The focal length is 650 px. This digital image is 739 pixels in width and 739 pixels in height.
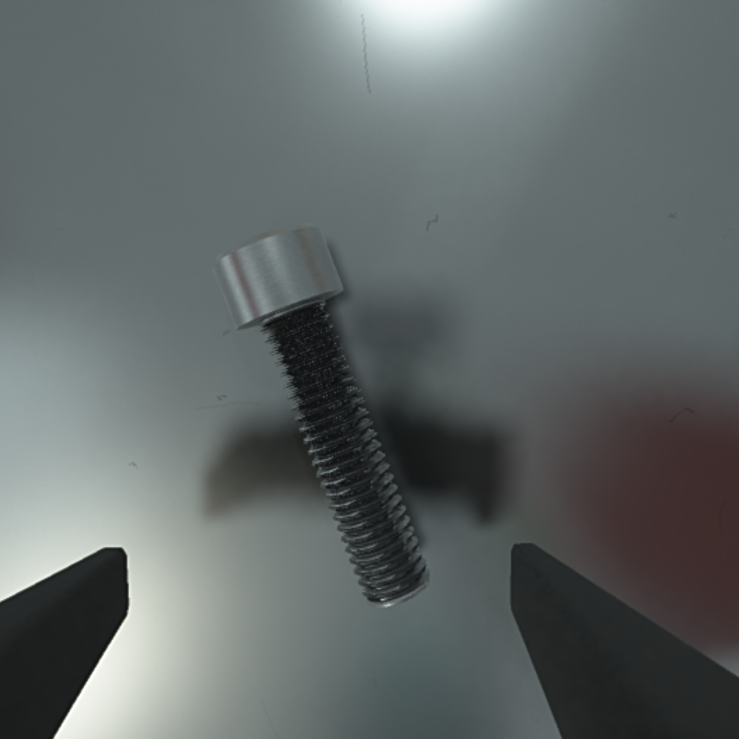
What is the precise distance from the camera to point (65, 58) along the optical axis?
0.191 metres

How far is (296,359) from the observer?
0.172 meters

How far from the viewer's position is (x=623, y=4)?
184 millimetres

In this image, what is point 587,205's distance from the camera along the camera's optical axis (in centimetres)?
18.8

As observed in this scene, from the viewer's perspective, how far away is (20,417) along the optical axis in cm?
19.9

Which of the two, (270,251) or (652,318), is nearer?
(270,251)

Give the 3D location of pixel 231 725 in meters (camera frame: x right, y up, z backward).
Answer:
(-0.042, -0.109, -0.202)

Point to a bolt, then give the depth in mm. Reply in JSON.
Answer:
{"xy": [332, 417], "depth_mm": 172}

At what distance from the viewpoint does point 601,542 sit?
7.64 inches

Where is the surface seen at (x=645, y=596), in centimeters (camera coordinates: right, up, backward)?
(8.2, -6.8, -19.5)

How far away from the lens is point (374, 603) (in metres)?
0.175

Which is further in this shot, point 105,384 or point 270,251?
point 105,384

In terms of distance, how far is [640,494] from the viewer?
19.3cm

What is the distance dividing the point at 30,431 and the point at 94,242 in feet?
0.198

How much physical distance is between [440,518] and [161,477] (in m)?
0.085

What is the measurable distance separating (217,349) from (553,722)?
0.497 ft

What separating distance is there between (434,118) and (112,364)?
0.120 meters
